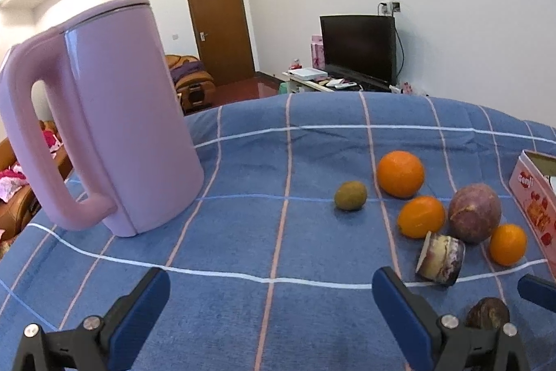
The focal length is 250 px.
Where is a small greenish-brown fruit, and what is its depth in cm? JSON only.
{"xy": [350, 196], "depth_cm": 20.3}
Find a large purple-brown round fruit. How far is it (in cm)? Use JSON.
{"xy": [474, 207], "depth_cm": 13.8}
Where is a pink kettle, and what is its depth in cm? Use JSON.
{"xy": [101, 68], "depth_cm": 13.8}
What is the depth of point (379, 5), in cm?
113.4
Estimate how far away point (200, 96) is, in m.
2.86
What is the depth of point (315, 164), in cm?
26.0
